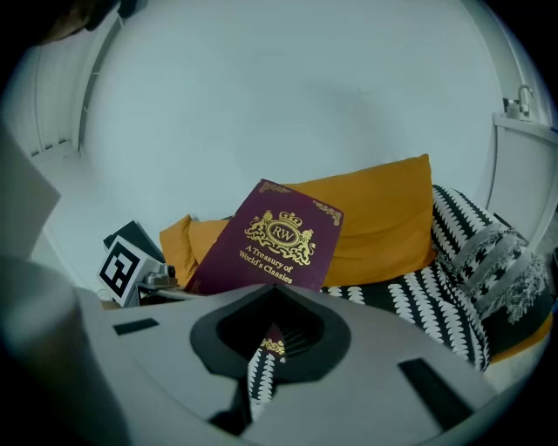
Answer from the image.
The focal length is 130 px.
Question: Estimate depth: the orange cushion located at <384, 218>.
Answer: About 304 millimeters.

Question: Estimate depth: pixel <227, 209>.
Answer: About 675 millimeters.

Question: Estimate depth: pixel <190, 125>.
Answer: About 472 millimeters.

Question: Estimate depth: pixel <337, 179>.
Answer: About 357 millimeters.

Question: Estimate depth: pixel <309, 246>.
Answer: About 184 millimeters.

